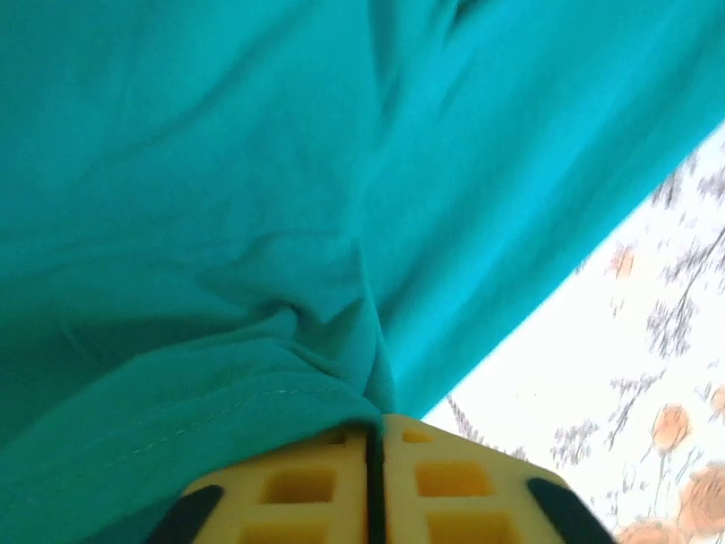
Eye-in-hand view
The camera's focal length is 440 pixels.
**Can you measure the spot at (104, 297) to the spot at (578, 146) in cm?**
about 16.8 cm

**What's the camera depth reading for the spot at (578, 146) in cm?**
about 16.2 cm

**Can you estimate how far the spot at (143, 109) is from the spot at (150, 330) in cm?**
about 6.8 cm

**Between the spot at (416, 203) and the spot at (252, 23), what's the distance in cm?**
about 7.8 cm

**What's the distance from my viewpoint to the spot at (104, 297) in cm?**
about 13.0 cm

